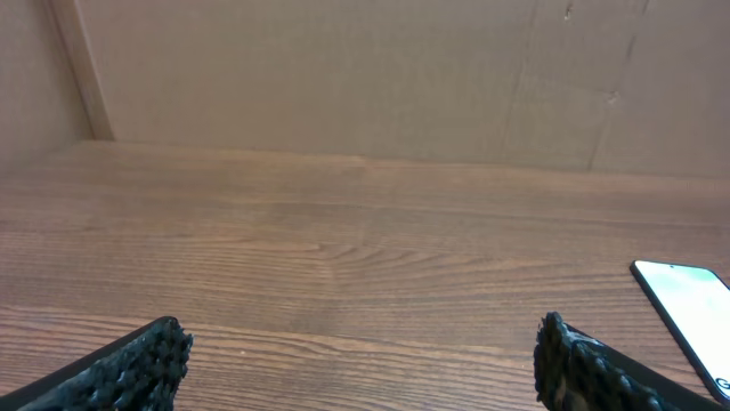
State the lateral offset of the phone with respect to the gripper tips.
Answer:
Right 30.0 cm.
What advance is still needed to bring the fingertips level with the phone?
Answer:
20.1 cm.
